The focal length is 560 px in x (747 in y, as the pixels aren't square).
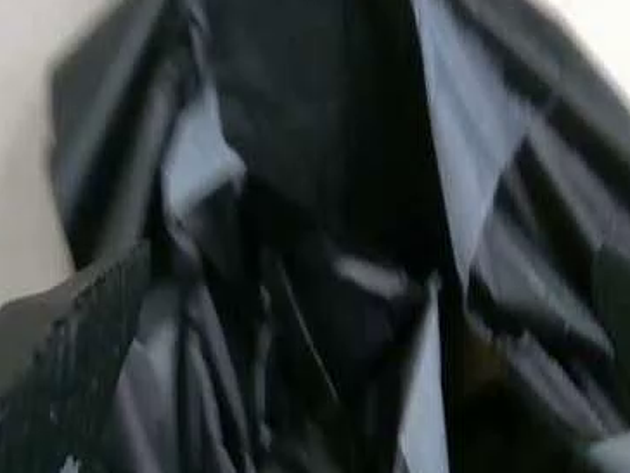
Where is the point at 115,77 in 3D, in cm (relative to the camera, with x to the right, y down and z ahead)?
(-8.3, -5.0, 23.9)

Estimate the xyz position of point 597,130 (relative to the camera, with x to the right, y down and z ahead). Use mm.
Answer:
(117, -32, 229)

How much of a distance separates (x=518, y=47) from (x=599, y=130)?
0.042 metres

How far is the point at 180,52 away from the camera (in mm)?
250

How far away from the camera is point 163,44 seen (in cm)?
24.7

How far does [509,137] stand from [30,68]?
0.225 m

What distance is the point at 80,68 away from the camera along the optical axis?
0.251 metres

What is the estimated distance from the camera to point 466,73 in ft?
0.780

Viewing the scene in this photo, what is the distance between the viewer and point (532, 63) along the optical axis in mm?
235

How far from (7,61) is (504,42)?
0.749ft

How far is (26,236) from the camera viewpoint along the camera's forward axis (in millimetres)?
302

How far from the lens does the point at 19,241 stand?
0.987 ft

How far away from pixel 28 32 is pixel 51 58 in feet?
0.043

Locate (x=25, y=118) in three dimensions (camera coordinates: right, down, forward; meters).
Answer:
(-0.144, -0.044, 0.282)

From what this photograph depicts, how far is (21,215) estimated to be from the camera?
0.297 m

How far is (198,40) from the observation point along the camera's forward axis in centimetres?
25.3
